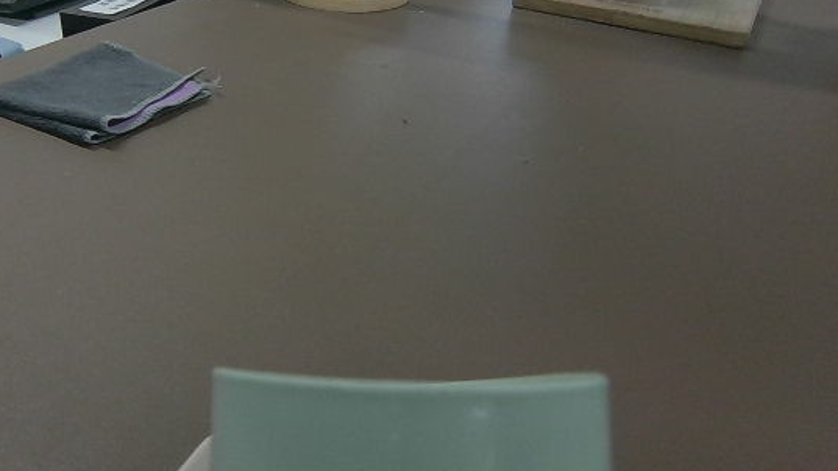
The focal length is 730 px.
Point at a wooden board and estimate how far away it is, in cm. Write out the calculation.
Position in the image: (718, 10)
Opposite edges: (515, 7), (759, 7)
Size in the image = 759 − 515 = 244 px
Physical size ≈ 26.1 cm
Depth = focal length × physical size / size in the image = 730 × 26.1 / 244 = 78.1 cm
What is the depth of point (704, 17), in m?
0.739
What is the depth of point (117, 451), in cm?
26.9
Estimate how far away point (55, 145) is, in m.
0.484
